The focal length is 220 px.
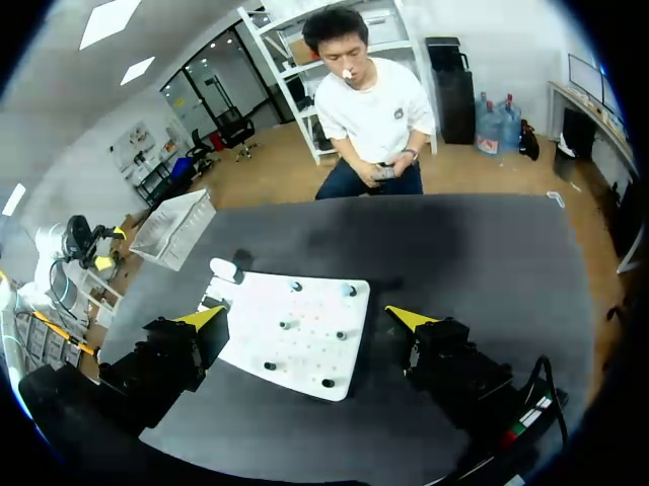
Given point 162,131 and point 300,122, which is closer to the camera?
point 300,122

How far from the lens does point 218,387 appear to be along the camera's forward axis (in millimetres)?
243

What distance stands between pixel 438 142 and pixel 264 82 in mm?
3090

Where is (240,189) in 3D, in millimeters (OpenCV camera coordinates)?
(-847, -545, 2401)

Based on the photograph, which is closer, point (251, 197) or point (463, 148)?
point (463, 148)

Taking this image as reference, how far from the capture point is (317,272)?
0.325 m

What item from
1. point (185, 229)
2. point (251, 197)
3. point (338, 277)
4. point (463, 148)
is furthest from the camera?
point (251, 197)

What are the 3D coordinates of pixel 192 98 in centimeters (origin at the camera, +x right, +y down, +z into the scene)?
(-268.4, -306.5, 349.7)

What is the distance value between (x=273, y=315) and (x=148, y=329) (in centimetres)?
24.6

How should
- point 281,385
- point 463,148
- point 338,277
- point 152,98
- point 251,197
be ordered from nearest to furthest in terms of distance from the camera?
1. point 281,385
2. point 338,277
3. point 463,148
4. point 251,197
5. point 152,98

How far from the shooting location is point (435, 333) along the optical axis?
6.4 centimetres

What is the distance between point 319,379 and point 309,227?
264mm

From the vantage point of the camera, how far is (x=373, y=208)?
37.1cm

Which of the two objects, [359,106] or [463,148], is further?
[463,148]

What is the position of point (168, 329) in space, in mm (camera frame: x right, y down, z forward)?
(-55, 36, 63)

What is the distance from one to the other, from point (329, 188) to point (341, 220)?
578 millimetres

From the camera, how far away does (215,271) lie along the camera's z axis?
353 millimetres

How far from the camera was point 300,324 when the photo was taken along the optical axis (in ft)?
0.882

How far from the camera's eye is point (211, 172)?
11.167 feet

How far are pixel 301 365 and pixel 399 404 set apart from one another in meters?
0.127

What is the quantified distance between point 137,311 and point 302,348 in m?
0.543

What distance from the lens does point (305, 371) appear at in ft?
0.731

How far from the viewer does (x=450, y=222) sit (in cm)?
28.7
